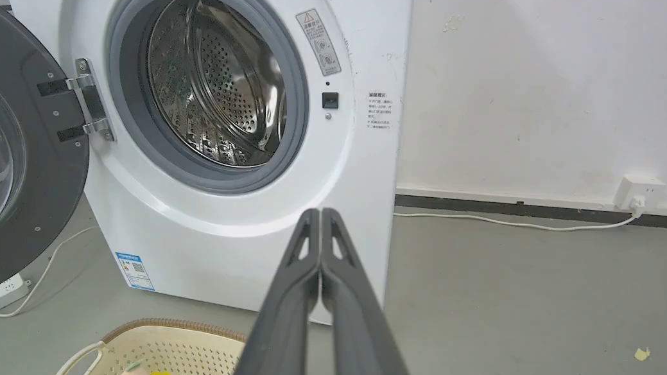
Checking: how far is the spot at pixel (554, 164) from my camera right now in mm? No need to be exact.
917
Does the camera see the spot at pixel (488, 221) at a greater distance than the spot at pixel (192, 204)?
yes
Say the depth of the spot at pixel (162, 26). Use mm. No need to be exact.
502
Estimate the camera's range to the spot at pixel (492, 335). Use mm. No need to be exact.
648
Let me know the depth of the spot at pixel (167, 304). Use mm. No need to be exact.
709
